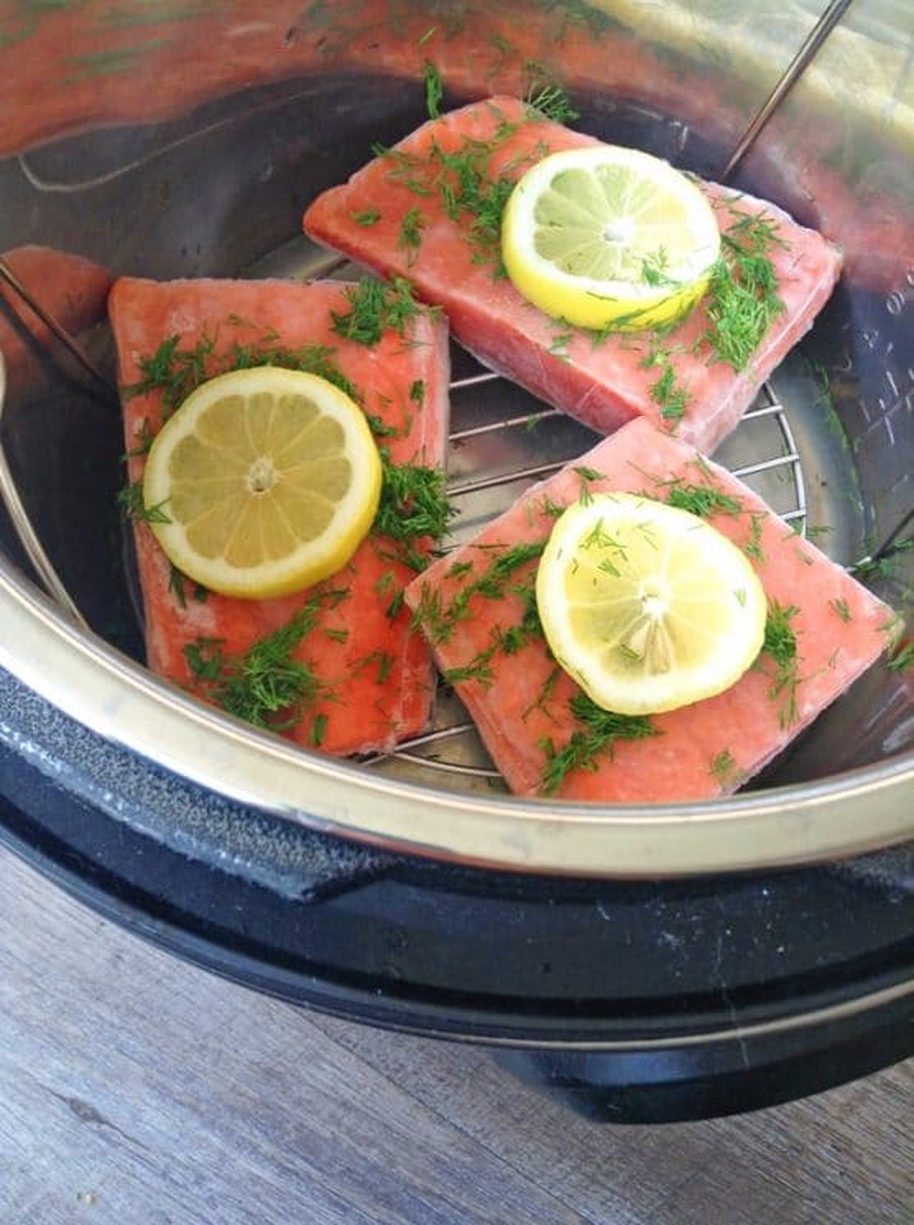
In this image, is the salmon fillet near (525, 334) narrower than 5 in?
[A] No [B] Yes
B
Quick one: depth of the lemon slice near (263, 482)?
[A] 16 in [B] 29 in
A
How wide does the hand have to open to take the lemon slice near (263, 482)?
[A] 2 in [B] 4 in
A
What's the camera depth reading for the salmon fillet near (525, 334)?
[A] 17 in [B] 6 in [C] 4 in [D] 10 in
A
